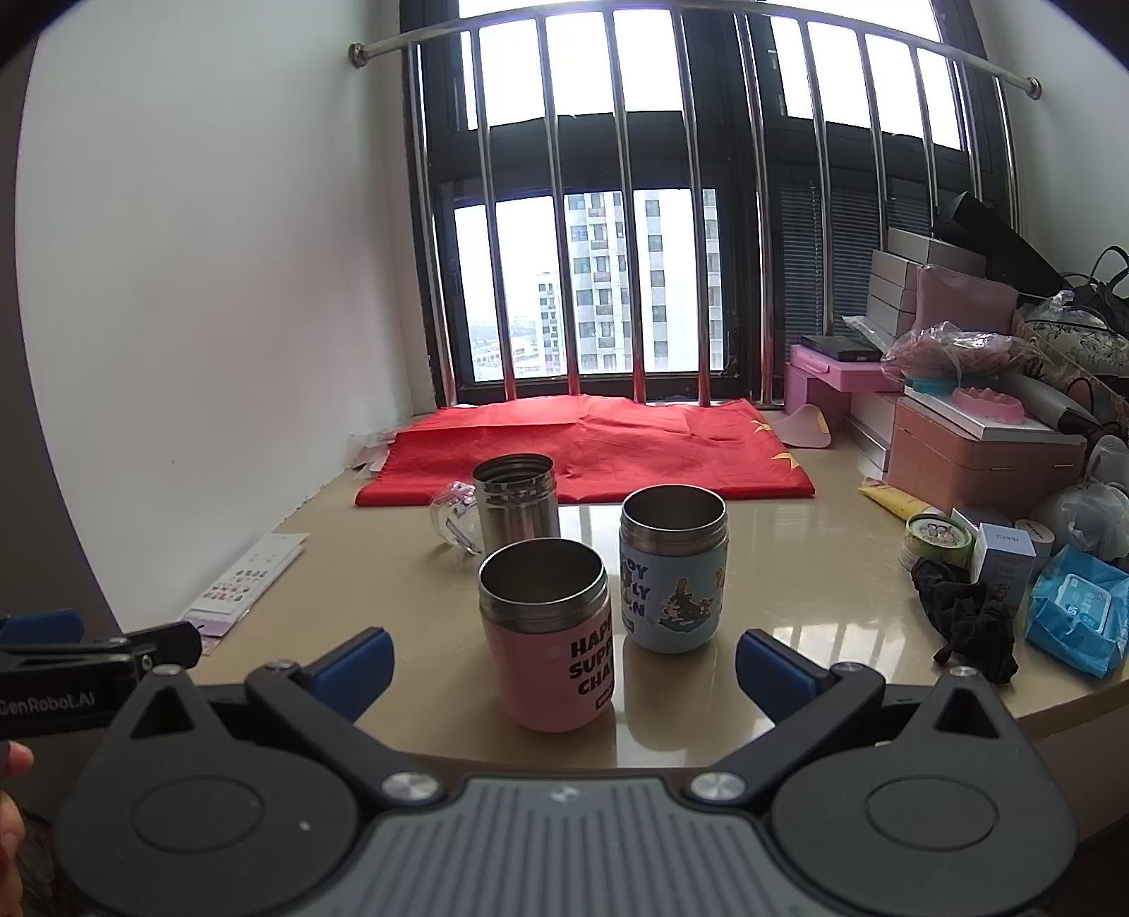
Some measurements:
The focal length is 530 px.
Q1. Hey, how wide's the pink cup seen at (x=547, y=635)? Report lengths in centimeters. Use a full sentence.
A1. The breadth of the pink cup seen at (x=547, y=635) is about 7.6 cm.

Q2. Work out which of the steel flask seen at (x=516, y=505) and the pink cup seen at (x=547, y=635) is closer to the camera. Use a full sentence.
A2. When the steel flask seen at (x=516, y=505) and the pink cup seen at (x=547, y=635) are compared by distance to the camera, the closer is the pink cup.

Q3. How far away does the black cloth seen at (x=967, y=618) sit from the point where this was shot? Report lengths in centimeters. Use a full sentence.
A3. Seen from the camera, the black cloth seen at (x=967, y=618) lies at a depth of 33.3 cm.

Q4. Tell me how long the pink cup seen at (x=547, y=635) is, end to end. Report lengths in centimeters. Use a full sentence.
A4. The estimated length of the pink cup seen at (x=547, y=635) is 13.2 cm.

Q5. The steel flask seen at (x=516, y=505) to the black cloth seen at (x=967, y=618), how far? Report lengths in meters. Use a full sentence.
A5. A string stretched from the steel flask seen at (x=516, y=505) to the black cloth seen at (x=967, y=618) would measure 0.380 m.

